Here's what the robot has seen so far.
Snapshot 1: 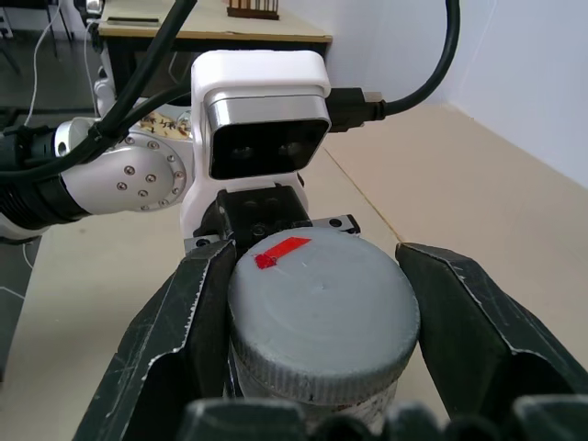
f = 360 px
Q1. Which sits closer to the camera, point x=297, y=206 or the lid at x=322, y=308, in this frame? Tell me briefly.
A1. the lid at x=322, y=308

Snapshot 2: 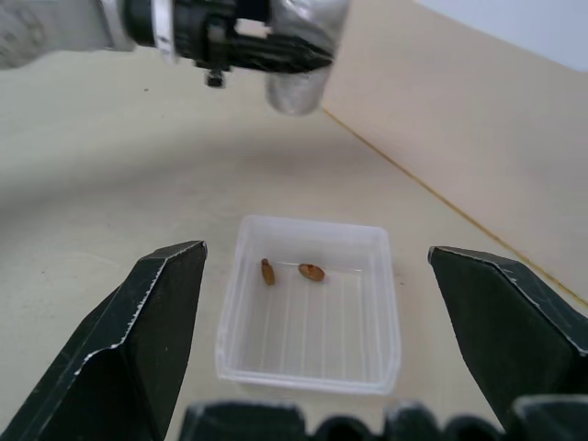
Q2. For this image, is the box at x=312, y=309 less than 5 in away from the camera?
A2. No

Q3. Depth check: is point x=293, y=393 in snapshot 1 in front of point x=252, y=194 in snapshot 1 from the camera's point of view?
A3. Yes

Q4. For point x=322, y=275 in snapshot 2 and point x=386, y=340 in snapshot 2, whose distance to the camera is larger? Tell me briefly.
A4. That would be point x=322, y=275 in snapshot 2.

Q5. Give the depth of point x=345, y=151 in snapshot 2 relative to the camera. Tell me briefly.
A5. Approximately 14.7 in.

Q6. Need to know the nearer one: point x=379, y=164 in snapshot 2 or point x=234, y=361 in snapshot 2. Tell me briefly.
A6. Closer: point x=234, y=361 in snapshot 2

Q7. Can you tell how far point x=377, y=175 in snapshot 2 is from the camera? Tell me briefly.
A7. It's about 13.8 in away.

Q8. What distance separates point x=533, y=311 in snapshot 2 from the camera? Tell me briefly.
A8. Estimated at 2.5 in.

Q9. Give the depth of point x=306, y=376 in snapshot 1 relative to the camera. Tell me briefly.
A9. Looks like 2.7 in.

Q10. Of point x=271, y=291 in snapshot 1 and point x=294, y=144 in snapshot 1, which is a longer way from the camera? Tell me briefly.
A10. Probably point x=294, y=144 in snapshot 1.

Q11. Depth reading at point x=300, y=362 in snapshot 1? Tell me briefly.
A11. Around 2.8 in.

